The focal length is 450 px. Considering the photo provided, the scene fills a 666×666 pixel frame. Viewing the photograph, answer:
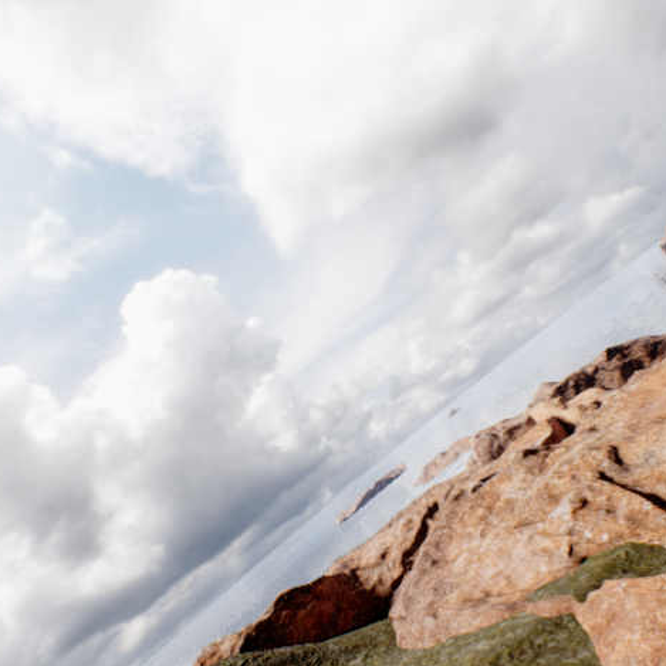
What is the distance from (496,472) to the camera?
6379 centimetres

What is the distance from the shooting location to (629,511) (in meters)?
29.6

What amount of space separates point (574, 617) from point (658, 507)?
11.7 metres

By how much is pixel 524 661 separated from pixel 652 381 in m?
38.2

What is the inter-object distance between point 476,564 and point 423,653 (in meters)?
11.0

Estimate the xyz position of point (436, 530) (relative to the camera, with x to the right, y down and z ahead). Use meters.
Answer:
(12.73, 24.45, 53.50)

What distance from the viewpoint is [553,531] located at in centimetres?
3311

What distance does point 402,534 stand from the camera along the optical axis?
69404 mm

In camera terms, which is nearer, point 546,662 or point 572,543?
point 546,662

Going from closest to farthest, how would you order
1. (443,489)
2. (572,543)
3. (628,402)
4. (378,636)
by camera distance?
(572,543), (378,636), (628,402), (443,489)

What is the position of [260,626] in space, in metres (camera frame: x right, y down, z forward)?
(-7.79, 32.01, 46.29)

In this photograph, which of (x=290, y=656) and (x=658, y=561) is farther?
(x=290, y=656)

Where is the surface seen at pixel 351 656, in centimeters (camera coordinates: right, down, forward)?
(155, 2669, 3485)

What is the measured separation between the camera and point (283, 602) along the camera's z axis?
50.3 m

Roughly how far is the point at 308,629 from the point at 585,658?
38252 mm

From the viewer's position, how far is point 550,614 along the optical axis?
2280cm

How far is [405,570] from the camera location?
5926 cm

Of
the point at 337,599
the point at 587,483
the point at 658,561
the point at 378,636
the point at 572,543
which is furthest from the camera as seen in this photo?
the point at 337,599

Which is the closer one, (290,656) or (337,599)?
(290,656)

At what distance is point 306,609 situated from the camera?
1985 inches

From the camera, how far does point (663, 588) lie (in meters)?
17.5

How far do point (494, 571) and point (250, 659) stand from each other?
2197 centimetres

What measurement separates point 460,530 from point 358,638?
57.1 ft
